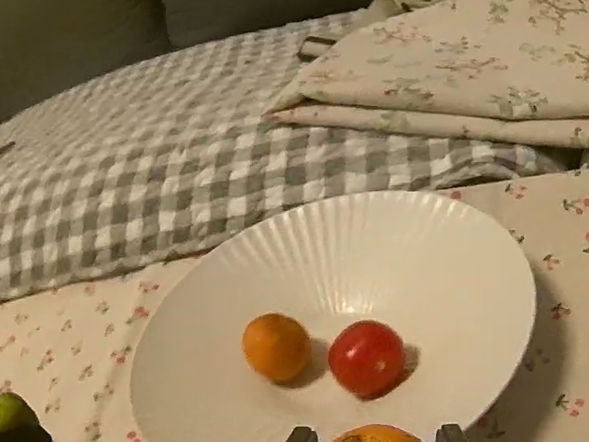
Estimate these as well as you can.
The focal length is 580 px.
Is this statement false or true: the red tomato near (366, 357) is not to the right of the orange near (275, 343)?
false
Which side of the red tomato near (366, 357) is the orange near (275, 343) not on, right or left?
right
